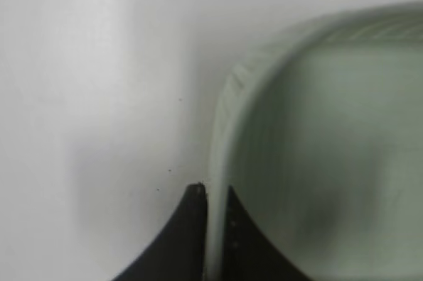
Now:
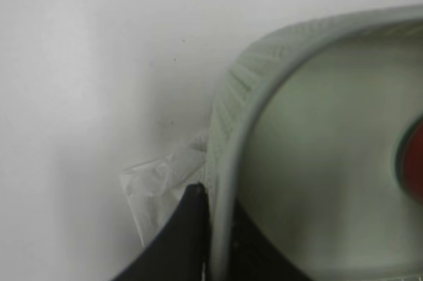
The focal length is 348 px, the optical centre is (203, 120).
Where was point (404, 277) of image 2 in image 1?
out of view
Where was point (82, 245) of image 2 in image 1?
out of view
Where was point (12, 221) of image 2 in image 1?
out of view
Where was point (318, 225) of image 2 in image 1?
out of view
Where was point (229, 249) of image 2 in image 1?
on the gripper
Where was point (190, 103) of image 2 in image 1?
hidden
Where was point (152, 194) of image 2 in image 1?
out of view
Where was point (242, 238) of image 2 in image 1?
on the gripper
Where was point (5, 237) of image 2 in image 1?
out of view
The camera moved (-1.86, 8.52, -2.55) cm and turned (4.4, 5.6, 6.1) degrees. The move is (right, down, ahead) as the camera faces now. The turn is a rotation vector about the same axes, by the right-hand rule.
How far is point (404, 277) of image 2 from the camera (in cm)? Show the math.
In image 1: out of view, so can't triangulate
Depth ≈ 19.3 cm
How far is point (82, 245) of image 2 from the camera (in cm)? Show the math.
In image 1: out of view, so can't triangulate
Depth ≈ 19.5 cm
